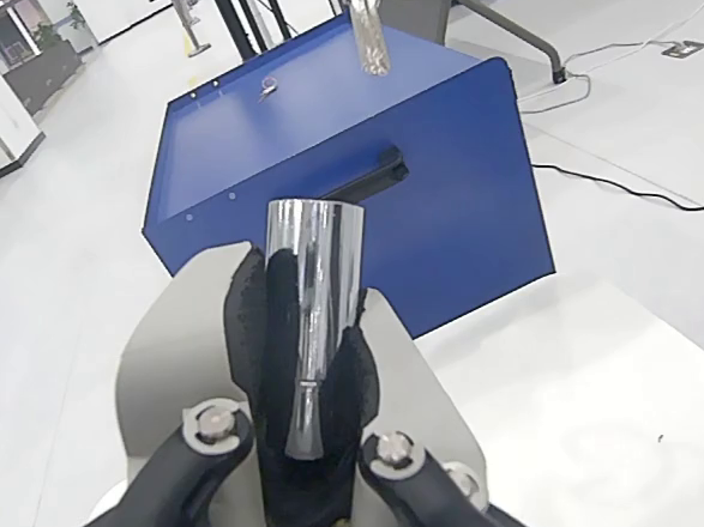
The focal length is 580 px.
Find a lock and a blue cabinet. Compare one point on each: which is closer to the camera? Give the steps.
Lock: pixel (312, 288), depth ≈ 10.8 cm
Blue cabinet: pixel (346, 168), depth ≈ 59.2 cm
Depths: 10.8 < 59.2
Answer: lock
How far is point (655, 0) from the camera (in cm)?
283.9
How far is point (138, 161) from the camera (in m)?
4.222
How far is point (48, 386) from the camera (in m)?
2.212
